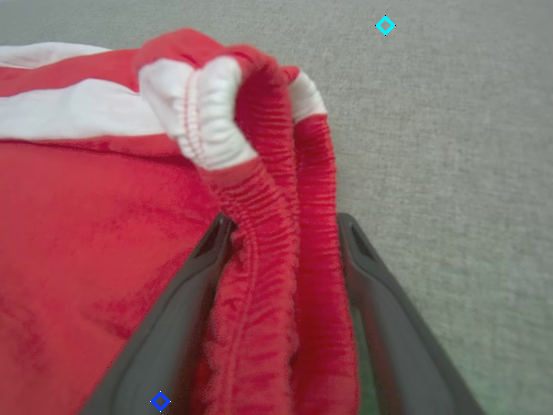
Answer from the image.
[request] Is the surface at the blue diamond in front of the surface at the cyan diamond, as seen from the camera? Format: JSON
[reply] {"result": true}
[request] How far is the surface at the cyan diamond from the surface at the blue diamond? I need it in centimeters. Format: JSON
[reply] {"result_cm": 19.2}
